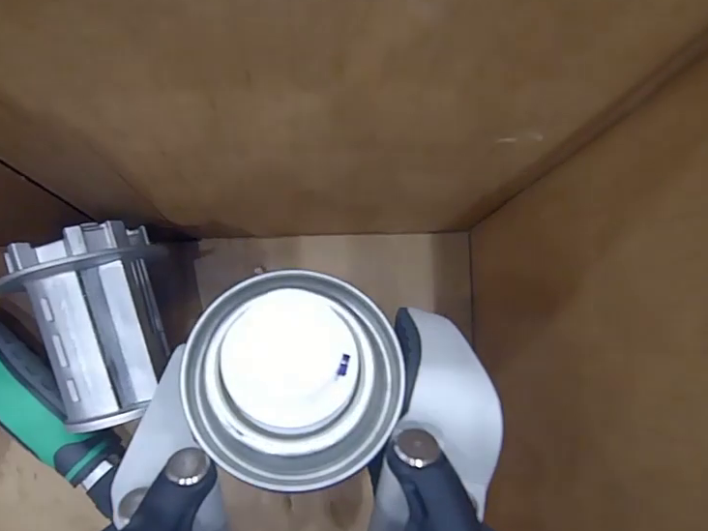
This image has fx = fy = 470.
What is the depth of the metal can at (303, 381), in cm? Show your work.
True size ≈ 4.4 cm
Edges: (183, 367), (403, 394)
Apparent size = √((403 - 183)² + (394 - 367)²) = 222 px
Distance = focal length × true size / apparent size = 470 × 4.4 / 222 = 9.3 cm
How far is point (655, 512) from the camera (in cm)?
9.0
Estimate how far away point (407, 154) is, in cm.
11.4
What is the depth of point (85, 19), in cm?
6.4
